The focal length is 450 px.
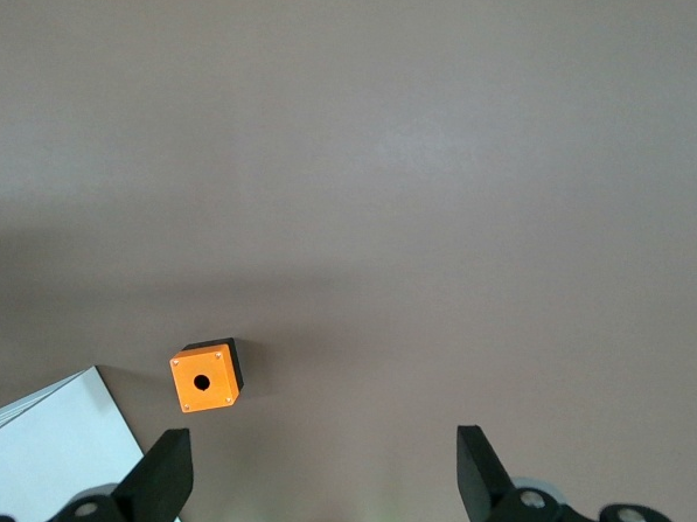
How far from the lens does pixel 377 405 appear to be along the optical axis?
67.3cm

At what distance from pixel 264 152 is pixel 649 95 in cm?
53.0

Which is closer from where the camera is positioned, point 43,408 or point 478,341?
point 43,408

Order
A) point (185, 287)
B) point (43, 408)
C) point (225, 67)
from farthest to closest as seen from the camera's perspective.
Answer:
1. point (185, 287)
2. point (225, 67)
3. point (43, 408)

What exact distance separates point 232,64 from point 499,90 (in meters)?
0.360

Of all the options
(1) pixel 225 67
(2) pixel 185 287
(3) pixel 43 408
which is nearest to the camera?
(3) pixel 43 408

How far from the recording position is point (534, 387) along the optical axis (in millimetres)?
667

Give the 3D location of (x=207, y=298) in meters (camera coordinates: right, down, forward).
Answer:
(-0.204, 0.054, 0.653)

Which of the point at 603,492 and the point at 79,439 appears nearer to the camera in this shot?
the point at 79,439

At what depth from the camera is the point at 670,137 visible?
614mm

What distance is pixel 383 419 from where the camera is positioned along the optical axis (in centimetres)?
67.6

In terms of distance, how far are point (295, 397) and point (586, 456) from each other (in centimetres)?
45.7

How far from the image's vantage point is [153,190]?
2.077 feet

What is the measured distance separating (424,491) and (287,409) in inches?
9.84

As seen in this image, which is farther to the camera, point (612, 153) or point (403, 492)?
point (403, 492)

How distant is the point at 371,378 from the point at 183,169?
401mm

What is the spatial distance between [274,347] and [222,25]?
0.447 metres

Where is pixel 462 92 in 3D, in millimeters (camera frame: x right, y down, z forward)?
(154, -227, 610)

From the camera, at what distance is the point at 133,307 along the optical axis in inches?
25.83

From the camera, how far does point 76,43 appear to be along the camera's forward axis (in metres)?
0.607

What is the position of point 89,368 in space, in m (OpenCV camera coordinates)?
(-0.377, 0.156, 0.654)

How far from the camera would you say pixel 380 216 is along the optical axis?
63.4 centimetres

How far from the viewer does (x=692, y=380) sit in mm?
662
